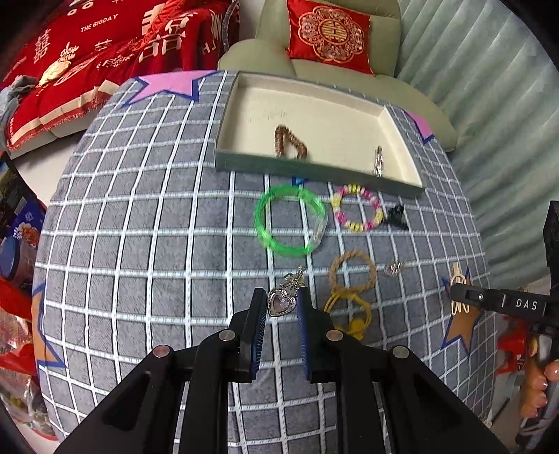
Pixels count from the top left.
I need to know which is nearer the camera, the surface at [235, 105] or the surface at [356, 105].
The surface at [235, 105]
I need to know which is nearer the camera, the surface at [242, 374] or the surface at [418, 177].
The surface at [242, 374]
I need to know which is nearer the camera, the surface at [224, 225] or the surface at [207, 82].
The surface at [224, 225]
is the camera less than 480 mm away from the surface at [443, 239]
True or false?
True
